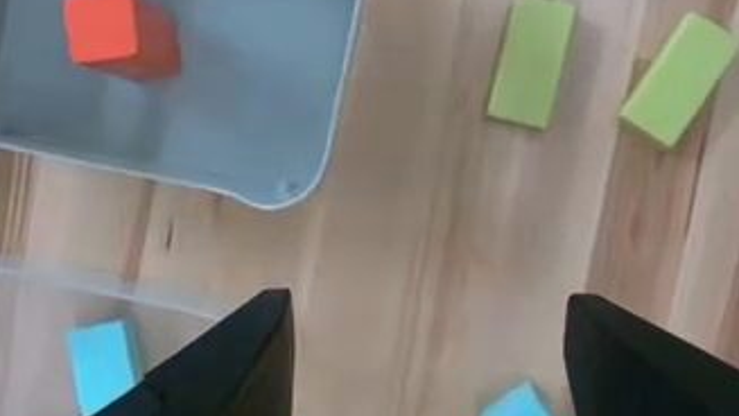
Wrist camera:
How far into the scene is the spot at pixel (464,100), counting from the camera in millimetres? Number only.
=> 359
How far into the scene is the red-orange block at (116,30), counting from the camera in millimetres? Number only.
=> 308
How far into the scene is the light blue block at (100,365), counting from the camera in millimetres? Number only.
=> 355
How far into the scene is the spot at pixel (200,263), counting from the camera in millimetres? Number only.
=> 370
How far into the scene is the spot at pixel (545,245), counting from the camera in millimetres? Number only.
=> 357
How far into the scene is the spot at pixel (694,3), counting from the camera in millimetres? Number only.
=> 350
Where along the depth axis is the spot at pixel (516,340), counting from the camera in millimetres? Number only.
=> 359
